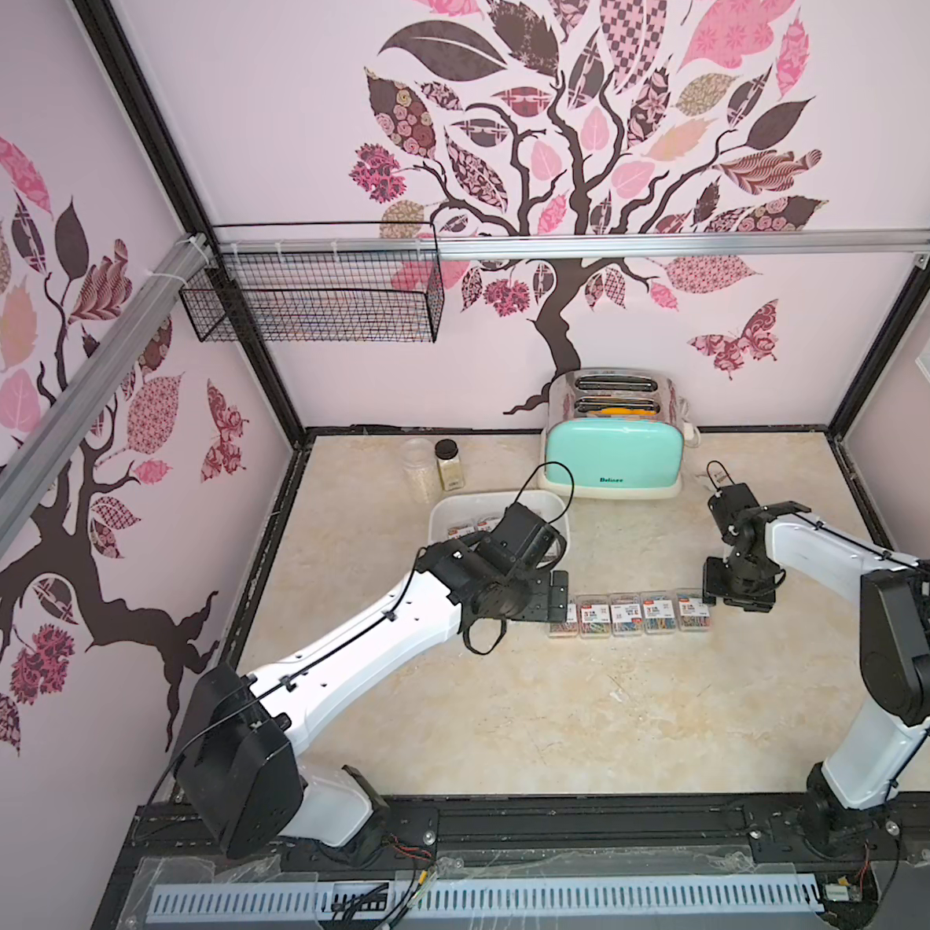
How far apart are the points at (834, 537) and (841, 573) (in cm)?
5.4
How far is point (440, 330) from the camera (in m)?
0.918
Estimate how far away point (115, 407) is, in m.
0.749
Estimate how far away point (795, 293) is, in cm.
104.8
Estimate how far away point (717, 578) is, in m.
0.867
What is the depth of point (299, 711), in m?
0.427
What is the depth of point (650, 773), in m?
0.806
